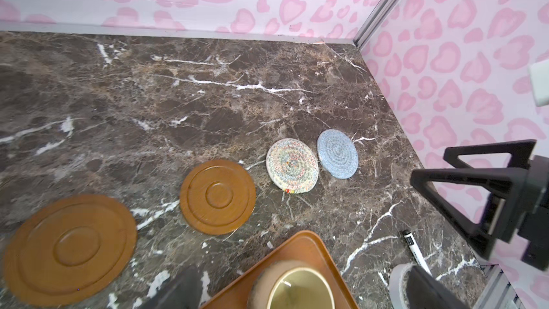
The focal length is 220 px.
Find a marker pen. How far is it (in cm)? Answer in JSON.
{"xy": [414, 248], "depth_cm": 44.9}
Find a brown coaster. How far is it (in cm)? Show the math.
Pixel: (69, 250)
Edges: (48, 205), (91, 295)
Size in pixels = √((91 − 48)² + (295 − 205)²) = 100 px
True size ≈ 10.8 cm
Depth = focal length × true size / size in pixels = 220 × 10.8 / 100 = 23.8 cm
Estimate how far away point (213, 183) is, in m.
0.34
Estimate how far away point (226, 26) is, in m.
0.49
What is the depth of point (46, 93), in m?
0.30
